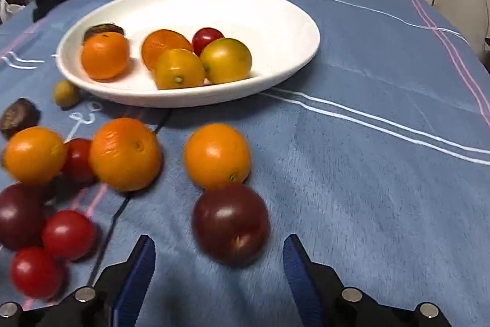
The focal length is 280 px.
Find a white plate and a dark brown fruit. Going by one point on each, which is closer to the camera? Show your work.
White plate: at (280, 34), depth ≈ 26.2 cm
Dark brown fruit: at (232, 226), depth ≈ 11.7 cm
Comparison: 11.7 < 26.2
Answer: dark brown fruit
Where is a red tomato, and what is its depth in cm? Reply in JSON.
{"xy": [36, 273], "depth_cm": 10.9}
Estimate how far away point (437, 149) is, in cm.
17.8
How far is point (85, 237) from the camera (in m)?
0.130
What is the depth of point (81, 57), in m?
0.206
